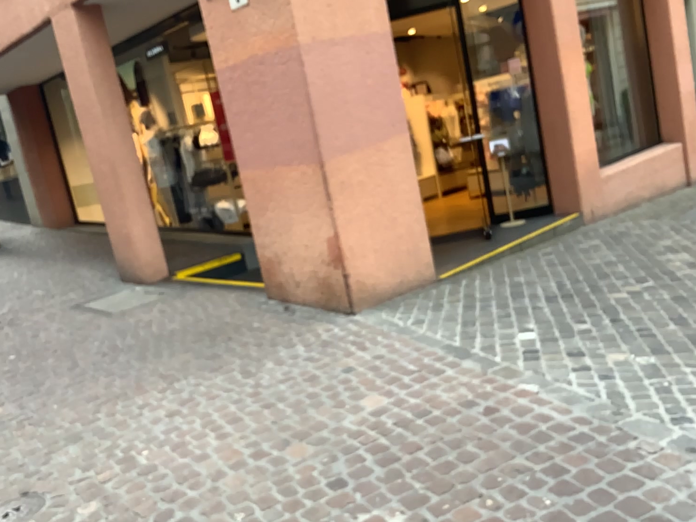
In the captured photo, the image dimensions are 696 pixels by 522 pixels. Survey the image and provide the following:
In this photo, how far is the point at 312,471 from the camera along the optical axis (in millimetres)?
3089

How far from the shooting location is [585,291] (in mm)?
5010

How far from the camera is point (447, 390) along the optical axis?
3.64 m

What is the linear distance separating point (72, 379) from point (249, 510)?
2362mm

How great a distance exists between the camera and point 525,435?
120 inches

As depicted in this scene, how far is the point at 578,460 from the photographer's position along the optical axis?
2785 mm

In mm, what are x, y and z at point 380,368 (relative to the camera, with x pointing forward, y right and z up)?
(4079, 172, -580)

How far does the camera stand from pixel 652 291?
4822 millimetres

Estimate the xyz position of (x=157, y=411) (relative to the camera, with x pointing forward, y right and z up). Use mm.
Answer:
(4021, -1019, -805)

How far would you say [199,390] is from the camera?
4.21 m

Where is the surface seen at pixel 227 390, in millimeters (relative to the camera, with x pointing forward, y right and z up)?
(4144, -658, -710)

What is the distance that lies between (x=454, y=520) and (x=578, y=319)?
7.06ft

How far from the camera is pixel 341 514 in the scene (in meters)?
2.74

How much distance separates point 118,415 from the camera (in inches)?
160

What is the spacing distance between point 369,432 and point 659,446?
1177 millimetres
